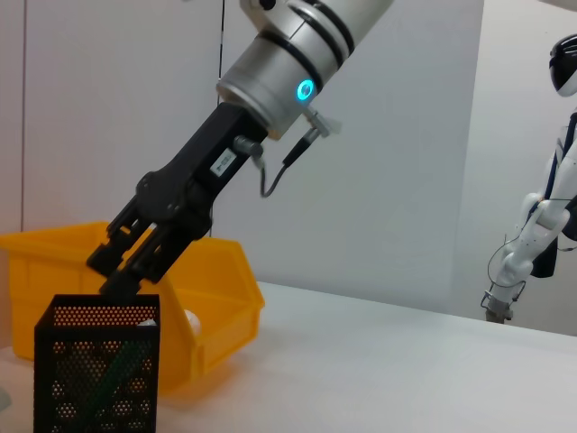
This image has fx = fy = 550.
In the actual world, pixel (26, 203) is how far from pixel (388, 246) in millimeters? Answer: Approximately 529 millimeters.
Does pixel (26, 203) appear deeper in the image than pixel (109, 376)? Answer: Yep.
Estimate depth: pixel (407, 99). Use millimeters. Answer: Approximately 847 millimeters.
